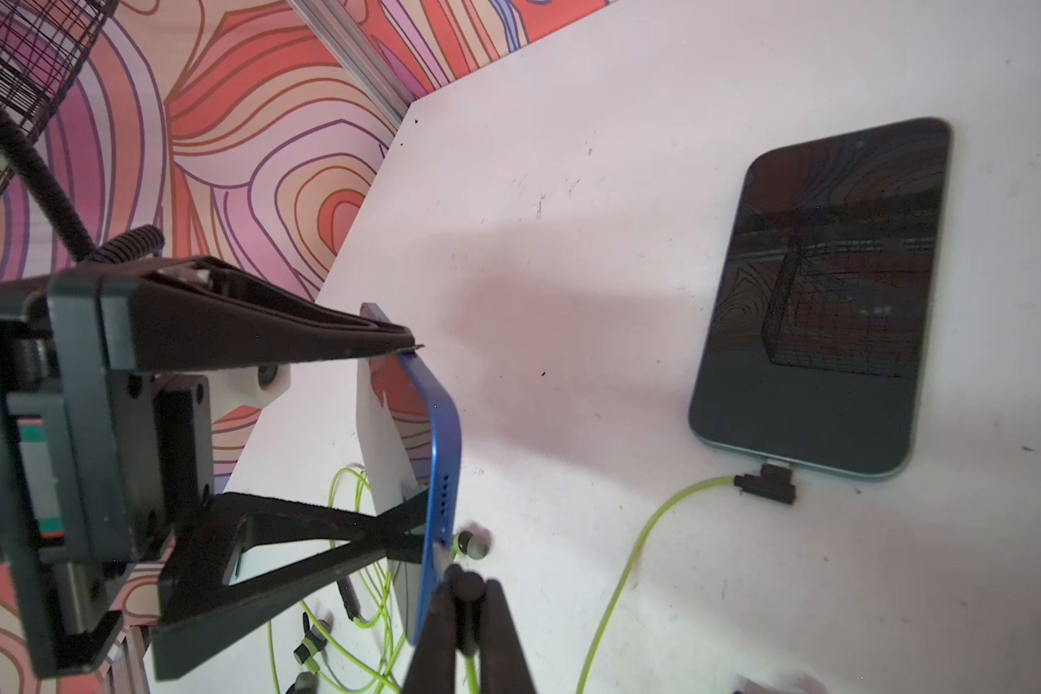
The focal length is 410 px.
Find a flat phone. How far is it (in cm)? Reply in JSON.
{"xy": [816, 300], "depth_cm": 18.1}
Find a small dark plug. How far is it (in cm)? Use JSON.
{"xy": [465, 583], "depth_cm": 9.0}
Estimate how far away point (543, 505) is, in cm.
22.6
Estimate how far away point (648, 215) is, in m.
0.26
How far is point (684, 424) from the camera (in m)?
0.20
